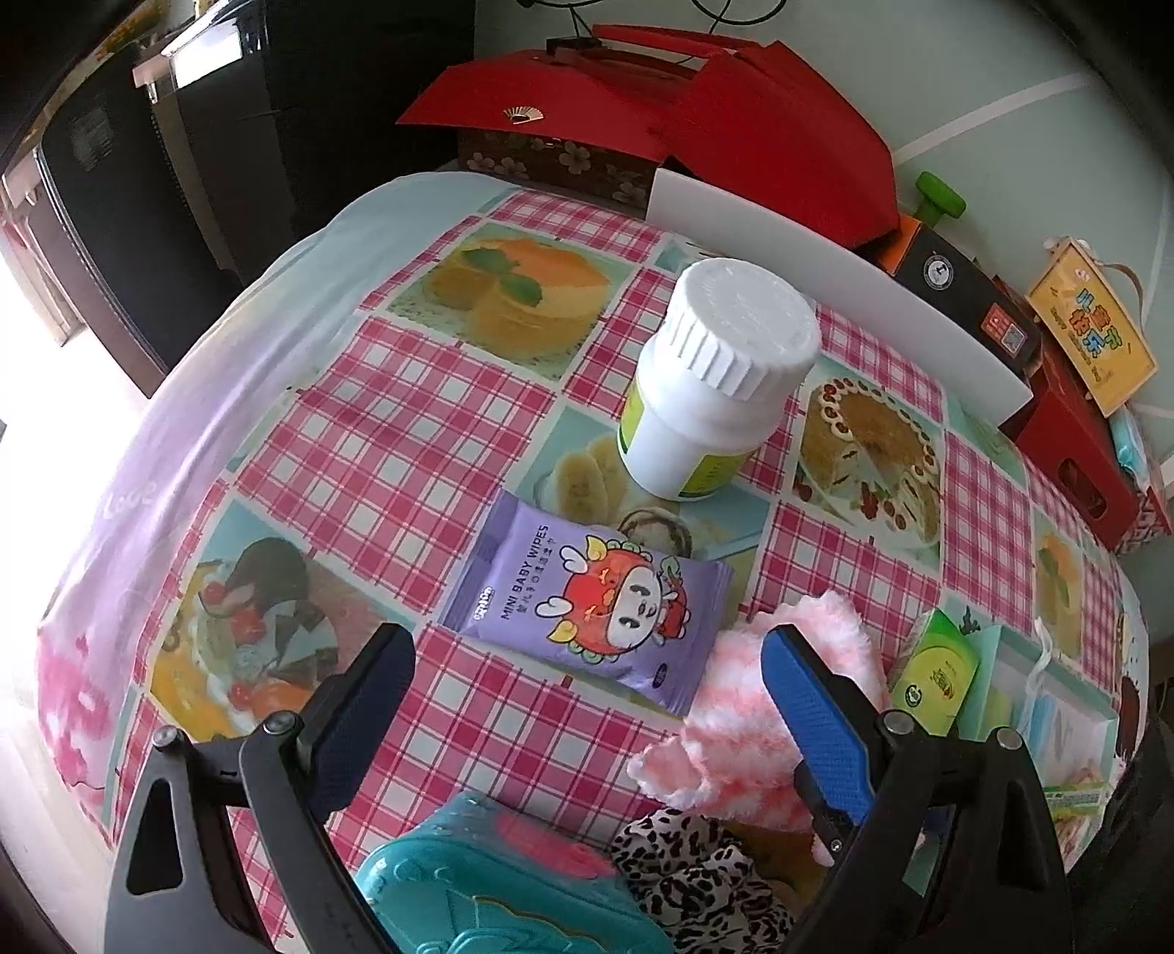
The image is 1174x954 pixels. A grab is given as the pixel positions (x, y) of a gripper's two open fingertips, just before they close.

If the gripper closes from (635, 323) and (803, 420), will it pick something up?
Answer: Yes

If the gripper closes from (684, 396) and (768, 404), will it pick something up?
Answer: No

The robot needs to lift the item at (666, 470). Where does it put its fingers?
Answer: [[631, 316], [809, 426]]

